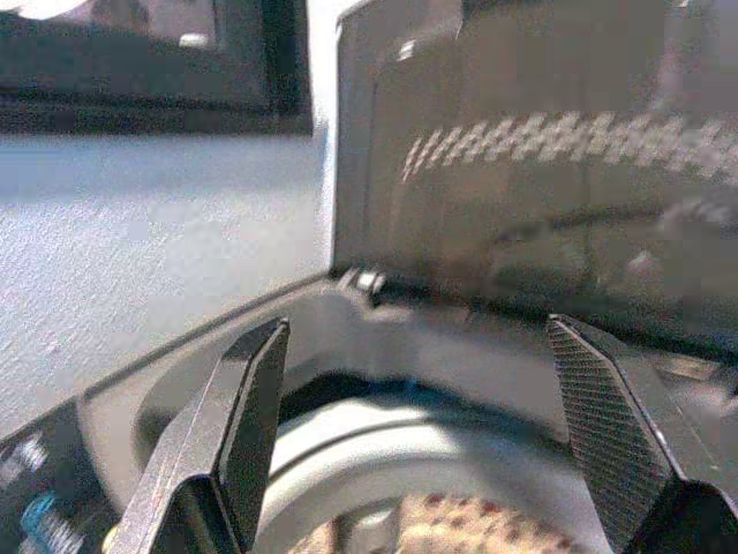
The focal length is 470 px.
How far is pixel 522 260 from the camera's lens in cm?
38.7

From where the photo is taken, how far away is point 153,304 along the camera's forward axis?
0.533m

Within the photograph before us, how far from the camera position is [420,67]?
1.299ft

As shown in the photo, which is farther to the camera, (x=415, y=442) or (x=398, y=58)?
(x=415, y=442)

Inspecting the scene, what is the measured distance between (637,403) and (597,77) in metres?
0.309

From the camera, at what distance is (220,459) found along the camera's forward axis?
0.070 metres

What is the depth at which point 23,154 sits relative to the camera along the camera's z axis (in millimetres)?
413

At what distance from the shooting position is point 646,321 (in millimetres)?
327

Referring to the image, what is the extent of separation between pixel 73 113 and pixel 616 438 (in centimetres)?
51.9

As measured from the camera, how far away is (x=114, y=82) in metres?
0.474

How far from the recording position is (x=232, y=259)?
0.620 m

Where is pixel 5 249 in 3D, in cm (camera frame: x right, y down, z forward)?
(-32.2, -1.9, 41.1)

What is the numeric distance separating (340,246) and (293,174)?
0.239 meters

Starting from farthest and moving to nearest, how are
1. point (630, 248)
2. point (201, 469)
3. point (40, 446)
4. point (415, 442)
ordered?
point (415, 442), point (630, 248), point (40, 446), point (201, 469)

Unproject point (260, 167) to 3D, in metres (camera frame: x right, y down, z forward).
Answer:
(-0.150, -0.142, 0.640)

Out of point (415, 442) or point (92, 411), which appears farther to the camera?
point (415, 442)

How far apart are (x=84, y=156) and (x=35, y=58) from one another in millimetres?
90
